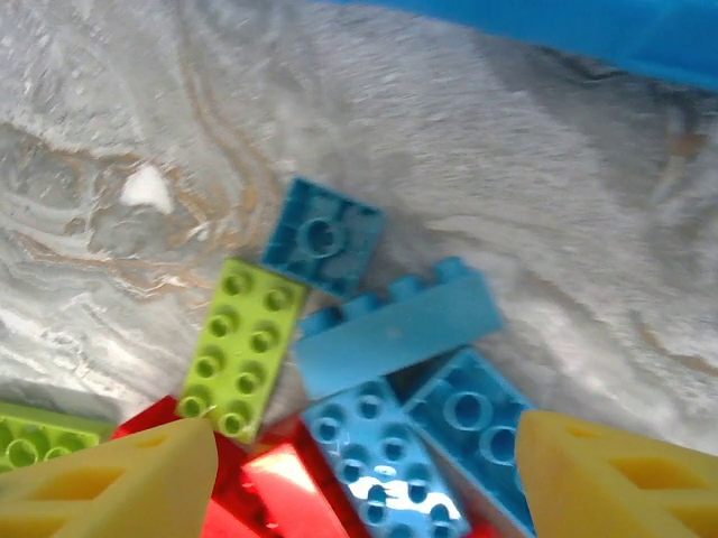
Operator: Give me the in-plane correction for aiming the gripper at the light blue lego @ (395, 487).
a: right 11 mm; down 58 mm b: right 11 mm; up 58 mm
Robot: a
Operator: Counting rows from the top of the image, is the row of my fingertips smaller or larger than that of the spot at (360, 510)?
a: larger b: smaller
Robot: b
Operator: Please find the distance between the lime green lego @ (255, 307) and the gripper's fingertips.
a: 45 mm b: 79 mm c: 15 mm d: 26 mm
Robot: b
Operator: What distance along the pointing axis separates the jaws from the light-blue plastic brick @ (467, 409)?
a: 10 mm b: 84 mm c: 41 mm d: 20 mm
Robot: c
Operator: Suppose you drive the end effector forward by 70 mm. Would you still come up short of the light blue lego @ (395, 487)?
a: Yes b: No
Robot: b
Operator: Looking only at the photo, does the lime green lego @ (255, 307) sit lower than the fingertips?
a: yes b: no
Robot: b
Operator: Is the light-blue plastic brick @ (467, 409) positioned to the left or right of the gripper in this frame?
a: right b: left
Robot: a
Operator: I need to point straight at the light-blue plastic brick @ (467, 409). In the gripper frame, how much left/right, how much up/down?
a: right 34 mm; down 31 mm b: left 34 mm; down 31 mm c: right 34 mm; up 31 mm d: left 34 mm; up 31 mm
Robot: a
